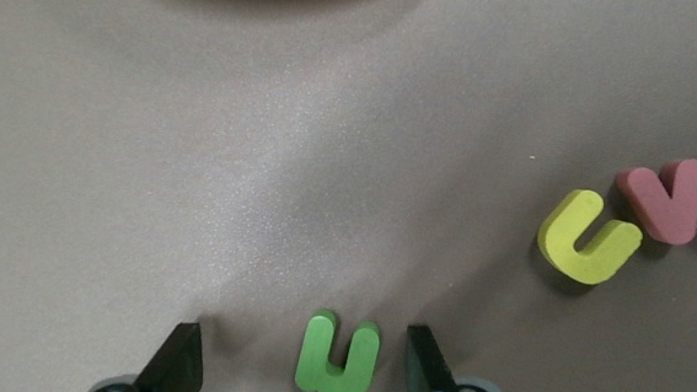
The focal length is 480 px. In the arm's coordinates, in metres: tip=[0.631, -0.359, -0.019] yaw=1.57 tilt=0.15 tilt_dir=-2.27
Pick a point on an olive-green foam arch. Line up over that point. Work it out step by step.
Olive-green foam arch: at (346, 384)
Where the gripper would land: (302, 342)
Error right in the image ≈ 0.017 m
Error up in the image ≈ -0.006 m
Image right, in the arm's axes = (cos(yaw), sin(yaw)) = (cos(1.57), sin(1.57)) = (0.001, 1.000)
Image up, in the arm's axes = (-sin(yaw), cos(yaw)) = (-1.000, 0.001)
Move = error right · image right + error up · image up = 0.017 · (0.001, 1.000) + (-0.006) · (-1.000, 0.001) = (0.006, 0.017) m
New position = tip + move = (0.631, -0.359) + (0.006, 0.017) = (0.637, -0.342) m
Distance to move = √(0.006² + 0.017²) = 0.018 m
Lined up already (within 0.02 m)? 0.018 < 0.02, so yes
